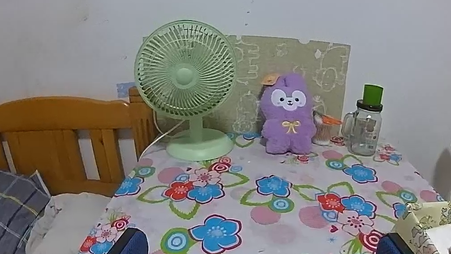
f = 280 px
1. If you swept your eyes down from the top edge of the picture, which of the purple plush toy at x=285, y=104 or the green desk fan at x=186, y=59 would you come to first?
the green desk fan
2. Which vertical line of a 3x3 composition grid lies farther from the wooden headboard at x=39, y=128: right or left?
right
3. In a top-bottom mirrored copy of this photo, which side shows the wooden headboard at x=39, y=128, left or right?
left
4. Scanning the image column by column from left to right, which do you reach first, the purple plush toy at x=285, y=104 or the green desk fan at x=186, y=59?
the green desk fan
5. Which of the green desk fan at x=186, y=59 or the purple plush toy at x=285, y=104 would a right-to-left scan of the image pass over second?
the green desk fan
